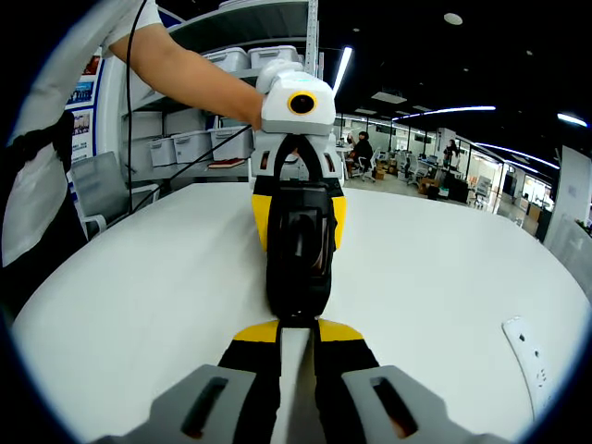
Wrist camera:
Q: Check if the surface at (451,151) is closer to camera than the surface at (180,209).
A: No.
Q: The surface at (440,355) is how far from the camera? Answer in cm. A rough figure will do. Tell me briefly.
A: Maybe 9 cm.
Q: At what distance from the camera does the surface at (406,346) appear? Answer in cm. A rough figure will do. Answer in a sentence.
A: The depth is 10 cm.
